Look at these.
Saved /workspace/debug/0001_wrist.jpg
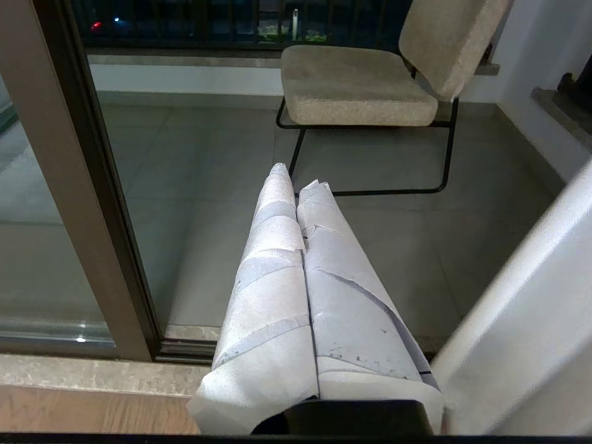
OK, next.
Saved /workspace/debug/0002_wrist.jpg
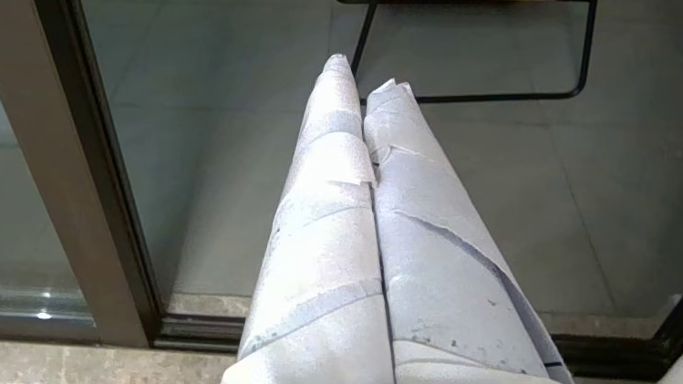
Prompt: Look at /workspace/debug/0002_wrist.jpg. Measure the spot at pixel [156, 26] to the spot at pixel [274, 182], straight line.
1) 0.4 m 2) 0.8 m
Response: 2

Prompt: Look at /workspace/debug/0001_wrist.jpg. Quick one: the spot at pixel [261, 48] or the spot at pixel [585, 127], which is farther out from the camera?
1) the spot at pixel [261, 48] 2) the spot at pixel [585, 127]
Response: 1

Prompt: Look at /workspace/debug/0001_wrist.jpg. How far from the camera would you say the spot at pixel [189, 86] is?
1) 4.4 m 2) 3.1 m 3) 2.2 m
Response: 3

